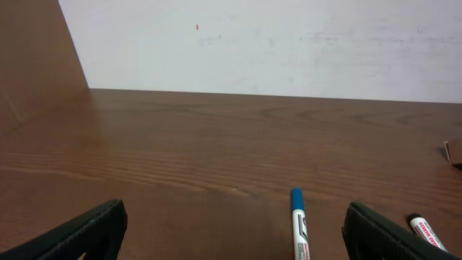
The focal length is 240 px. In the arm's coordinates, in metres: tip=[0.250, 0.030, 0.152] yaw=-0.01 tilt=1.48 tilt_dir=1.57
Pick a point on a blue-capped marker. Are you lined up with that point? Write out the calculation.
Blue-capped marker: pixel (300, 234)
Where the gripper would land if lowered straight down: below the image
Error right in the image ≈ 0.070 m
Error up in the image ≈ 0.093 m
Image right, in the arm's axes = (cos(yaw), sin(yaw)) = (cos(-0.01), sin(-0.01)) = (1.000, -0.010)
Image up, in the arm's axes = (-sin(yaw), cos(yaw)) = (0.010, 1.000)
Move = error right × image right + error up × image up = 0.070 × (1.000, -0.010) + 0.093 × (0.010, 1.000) = (0.071, 0.092) m
New position = tip + move = (0.250, 0.030) + (0.071, 0.092) = (0.321, 0.122) m
Distance to move = √(0.071² + 0.092²) = 0.116 m
Lined up (within 0.02 m)? 0.116 ≥ 0.02, so no
